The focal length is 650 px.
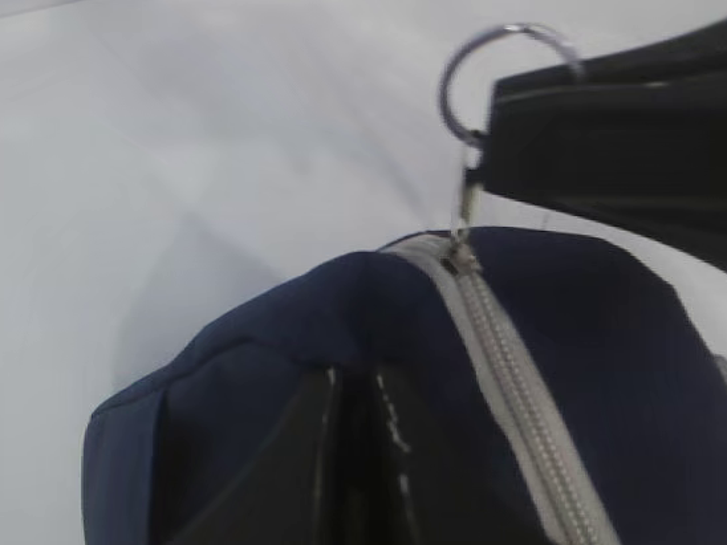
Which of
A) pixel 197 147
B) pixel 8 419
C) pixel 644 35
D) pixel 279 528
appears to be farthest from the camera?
pixel 644 35

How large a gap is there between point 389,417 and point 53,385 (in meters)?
0.283

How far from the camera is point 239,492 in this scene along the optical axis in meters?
0.078

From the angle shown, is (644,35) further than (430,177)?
Yes

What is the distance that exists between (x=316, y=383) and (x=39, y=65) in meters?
0.377

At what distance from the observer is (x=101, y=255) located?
0.363m

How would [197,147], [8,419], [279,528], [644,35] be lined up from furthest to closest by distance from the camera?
[644,35]
[197,147]
[8,419]
[279,528]

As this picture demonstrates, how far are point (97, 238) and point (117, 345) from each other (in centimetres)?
6.5

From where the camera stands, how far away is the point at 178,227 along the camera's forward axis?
0.383 meters

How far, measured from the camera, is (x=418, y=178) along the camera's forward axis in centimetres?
45.4

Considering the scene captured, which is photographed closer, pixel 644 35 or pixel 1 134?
pixel 1 134

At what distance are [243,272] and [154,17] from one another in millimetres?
197

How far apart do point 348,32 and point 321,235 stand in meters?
0.178

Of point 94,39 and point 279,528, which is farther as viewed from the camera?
point 94,39

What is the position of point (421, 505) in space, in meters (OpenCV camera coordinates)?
(0.007, 0.027, 0.076)

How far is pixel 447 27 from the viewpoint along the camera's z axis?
526 millimetres

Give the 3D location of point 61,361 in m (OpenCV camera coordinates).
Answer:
(-0.155, 0.045, 0.334)

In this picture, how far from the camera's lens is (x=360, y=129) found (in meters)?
0.456

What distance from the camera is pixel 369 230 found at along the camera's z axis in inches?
16.70

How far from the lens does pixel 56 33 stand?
410mm

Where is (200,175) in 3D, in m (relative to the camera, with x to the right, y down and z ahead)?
(-0.101, -0.060, 0.402)

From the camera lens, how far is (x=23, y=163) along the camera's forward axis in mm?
369

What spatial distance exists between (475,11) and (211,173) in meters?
0.283
